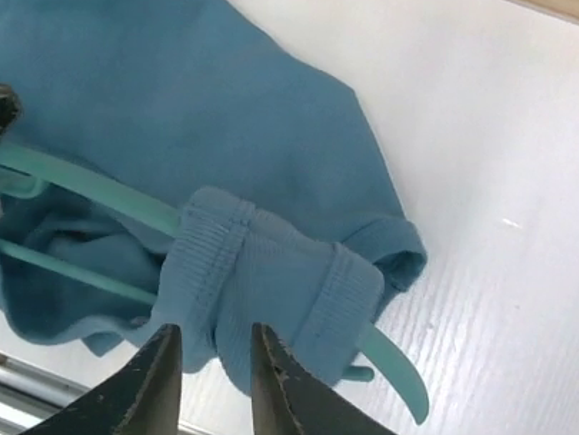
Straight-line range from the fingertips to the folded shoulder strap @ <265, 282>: 2.0 in.
